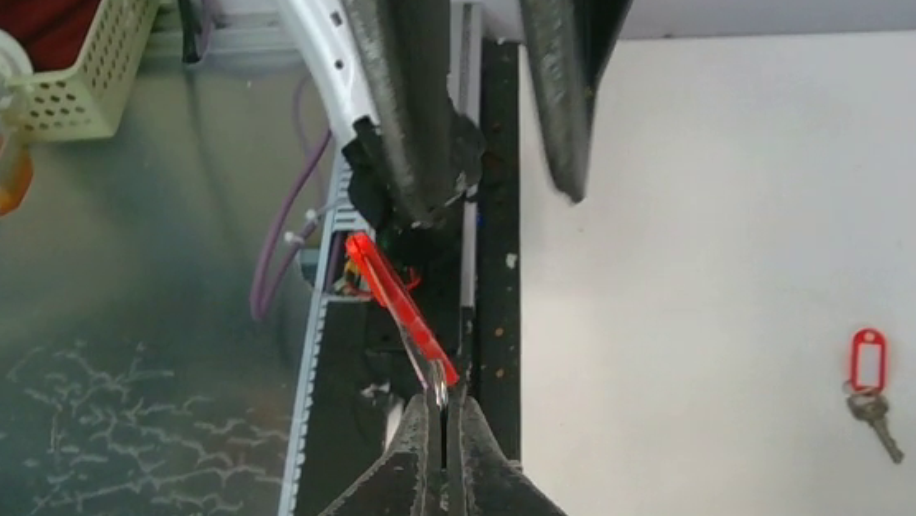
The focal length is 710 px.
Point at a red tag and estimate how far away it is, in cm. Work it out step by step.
Pixel: (870, 345)
Opposite edges: (866, 389), (870, 328)
Size in pixels = √((870 − 866)² + (389 − 328)²) = 61 px
True size ≈ 4.5 cm
Depth = focal length × true size / size in pixels = 710 × 4.5 / 61 = 52.4 cm
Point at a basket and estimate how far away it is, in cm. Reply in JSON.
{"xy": [70, 104], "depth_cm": 63.4}
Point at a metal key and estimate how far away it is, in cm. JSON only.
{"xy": [870, 406], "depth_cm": 48.7}
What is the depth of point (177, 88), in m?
0.708
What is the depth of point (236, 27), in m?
0.751
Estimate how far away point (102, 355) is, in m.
0.556
